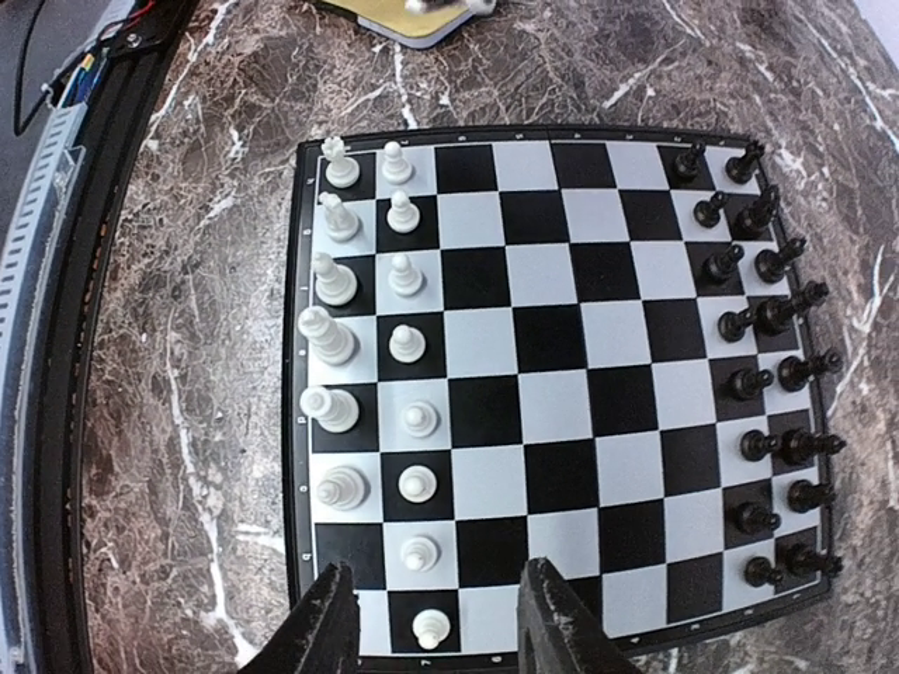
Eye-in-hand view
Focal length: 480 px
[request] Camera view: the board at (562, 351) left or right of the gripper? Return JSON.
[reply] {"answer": "right"}
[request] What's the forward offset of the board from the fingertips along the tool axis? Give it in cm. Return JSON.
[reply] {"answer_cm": 13.0}
